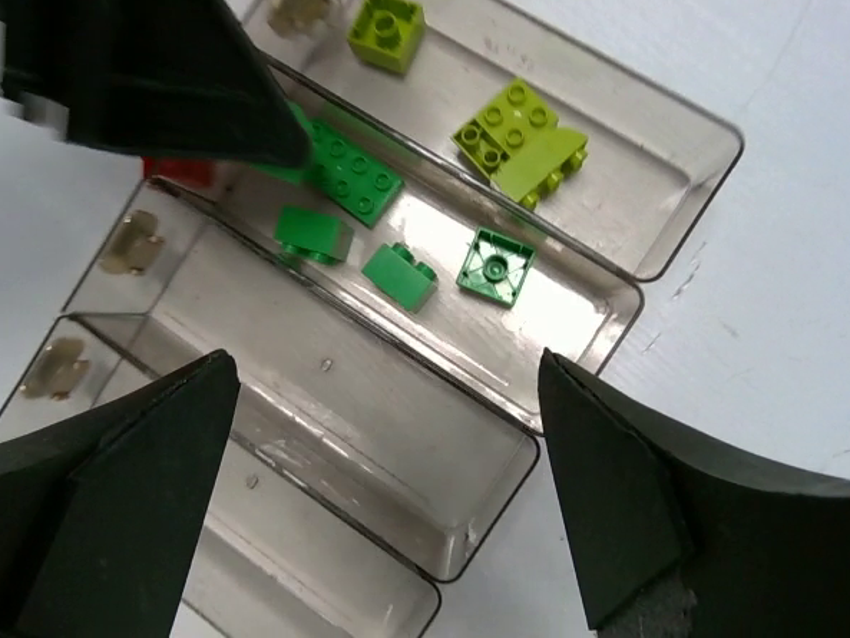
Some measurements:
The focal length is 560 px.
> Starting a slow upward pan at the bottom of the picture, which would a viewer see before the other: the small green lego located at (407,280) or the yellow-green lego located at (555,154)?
the small green lego
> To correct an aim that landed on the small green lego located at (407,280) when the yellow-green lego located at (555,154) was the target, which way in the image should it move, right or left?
right
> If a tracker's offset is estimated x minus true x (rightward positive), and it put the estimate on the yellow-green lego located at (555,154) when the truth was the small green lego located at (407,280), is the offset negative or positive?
positive
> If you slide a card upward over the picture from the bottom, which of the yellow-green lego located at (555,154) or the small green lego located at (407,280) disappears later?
the yellow-green lego
